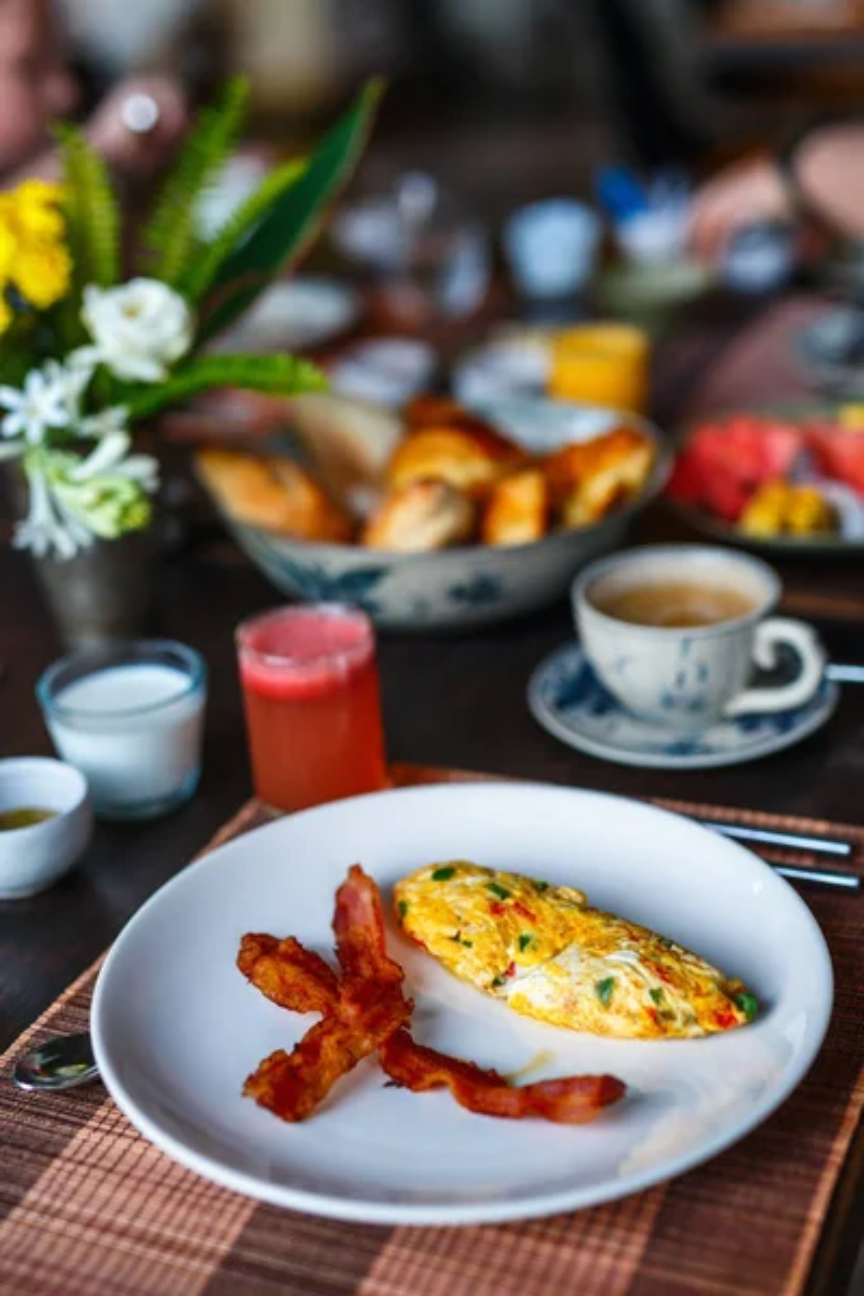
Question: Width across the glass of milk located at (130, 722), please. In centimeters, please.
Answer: About 7.1 centimeters.

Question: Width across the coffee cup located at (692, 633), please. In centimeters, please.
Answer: About 8.6 centimeters.

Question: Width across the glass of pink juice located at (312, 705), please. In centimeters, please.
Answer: About 5.8 centimeters.

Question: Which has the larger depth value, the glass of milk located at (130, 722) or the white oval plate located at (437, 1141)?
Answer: The glass of milk is more distant.

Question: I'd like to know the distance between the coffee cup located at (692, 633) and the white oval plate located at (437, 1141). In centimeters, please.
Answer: About 30.0 centimeters apart.

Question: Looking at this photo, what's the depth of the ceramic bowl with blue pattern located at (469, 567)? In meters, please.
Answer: I'd say 1.110 meters.

